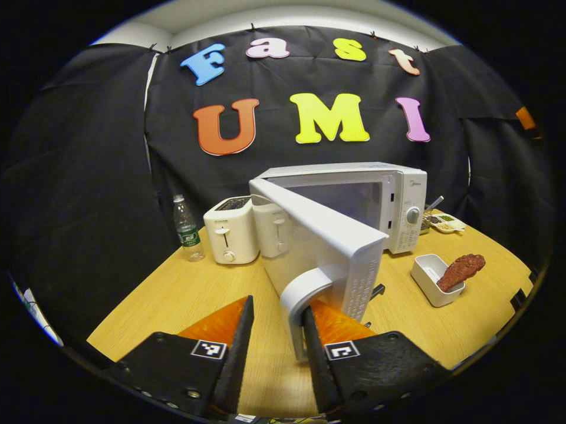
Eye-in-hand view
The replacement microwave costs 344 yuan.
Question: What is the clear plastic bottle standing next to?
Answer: the toaster

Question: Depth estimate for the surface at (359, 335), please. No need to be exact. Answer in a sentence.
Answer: From the lens, the surface at (359, 335) is about 3 inches away.

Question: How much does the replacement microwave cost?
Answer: 344 yuan

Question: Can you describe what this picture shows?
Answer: A two-fingered gripper is at the handle of an open white microwave on a wooden table, with a toaster, a bottle and a small dish nearby and colourful letters on a black curtain behind.

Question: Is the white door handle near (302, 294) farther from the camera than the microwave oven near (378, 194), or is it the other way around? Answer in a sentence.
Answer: Measured from the camera, the farther of the white door handle near (302, 294) and the microwave oven near (378, 194) is the microwave oven.

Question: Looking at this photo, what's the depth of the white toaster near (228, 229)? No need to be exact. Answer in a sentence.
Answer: Measured from the camera, the white toaster near (228, 229) is 17 inches away.

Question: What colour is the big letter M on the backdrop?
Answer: yellow

